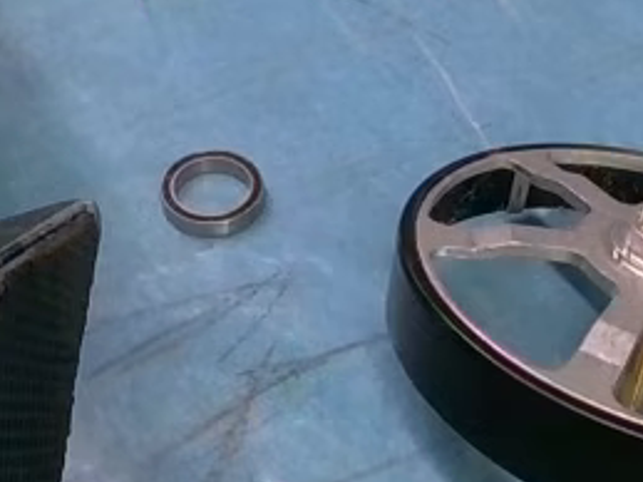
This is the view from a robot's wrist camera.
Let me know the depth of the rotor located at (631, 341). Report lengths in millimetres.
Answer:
142 millimetres
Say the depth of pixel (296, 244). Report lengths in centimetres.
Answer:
19.3 centimetres
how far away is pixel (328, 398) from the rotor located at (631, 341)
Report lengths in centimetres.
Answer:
5.3 centimetres
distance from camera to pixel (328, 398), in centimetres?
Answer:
17.1 centimetres
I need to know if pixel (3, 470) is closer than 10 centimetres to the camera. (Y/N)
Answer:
Y
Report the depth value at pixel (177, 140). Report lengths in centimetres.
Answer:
20.8 centimetres
